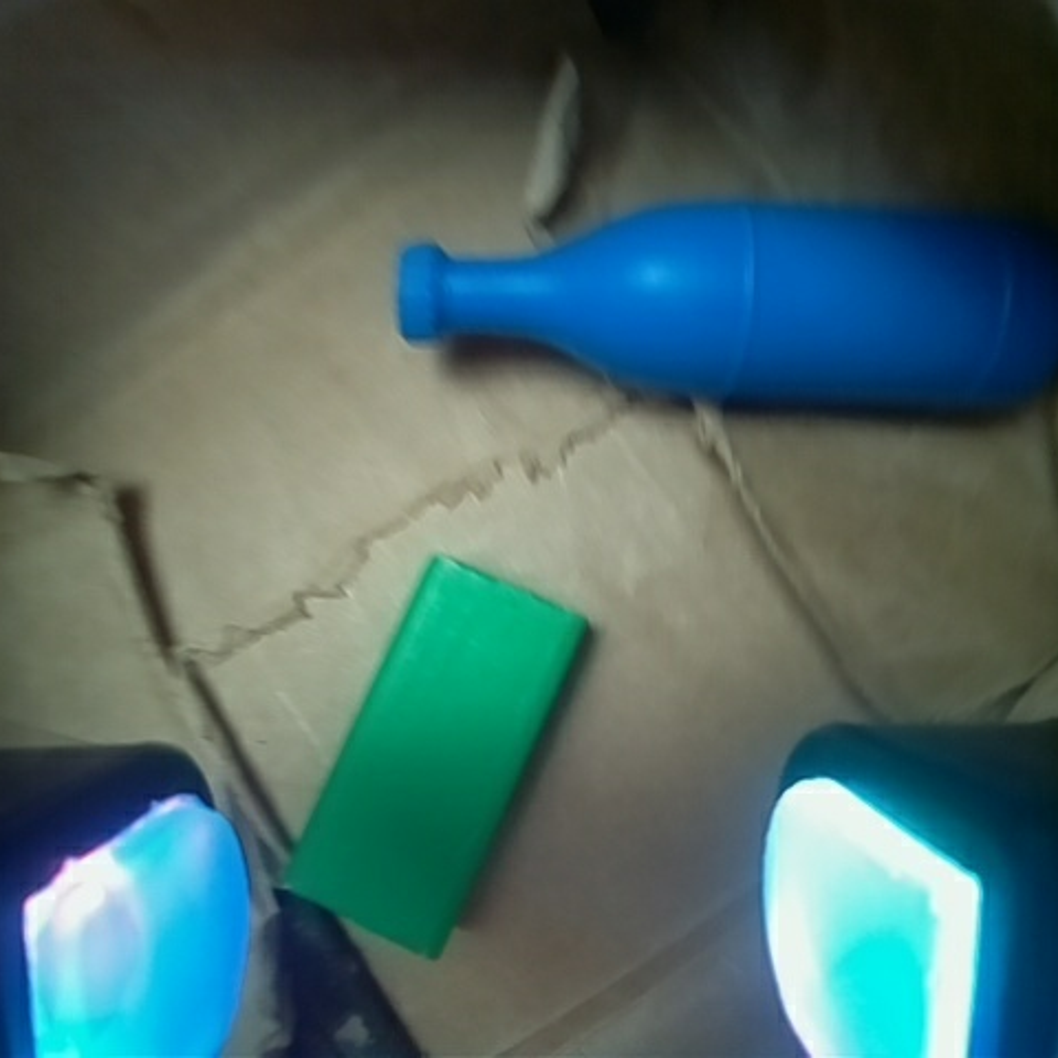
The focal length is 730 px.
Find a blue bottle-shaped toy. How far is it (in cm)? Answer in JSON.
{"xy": [737, 303], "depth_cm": 11.5}
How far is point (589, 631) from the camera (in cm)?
13.8
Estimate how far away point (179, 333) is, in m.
0.157
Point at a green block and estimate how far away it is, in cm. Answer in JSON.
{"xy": [422, 781], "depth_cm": 12.1}
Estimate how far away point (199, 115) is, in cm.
14.7
